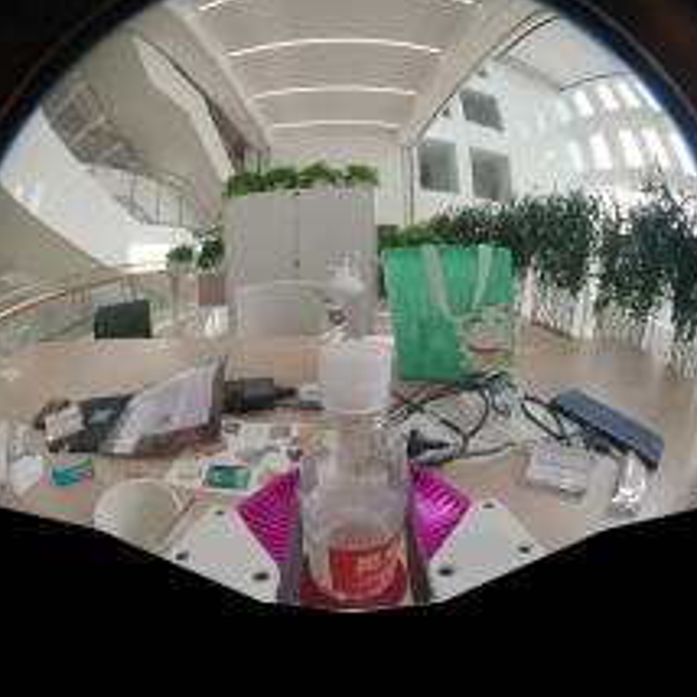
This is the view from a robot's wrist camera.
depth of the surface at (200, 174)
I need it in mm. 4257 millimeters
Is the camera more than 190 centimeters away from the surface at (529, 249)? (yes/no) yes
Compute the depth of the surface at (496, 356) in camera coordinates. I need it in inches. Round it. 18 inches
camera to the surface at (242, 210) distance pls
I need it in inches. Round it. 96 inches
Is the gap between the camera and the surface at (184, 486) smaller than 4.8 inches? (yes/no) no
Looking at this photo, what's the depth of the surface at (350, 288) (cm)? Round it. 46 centimeters
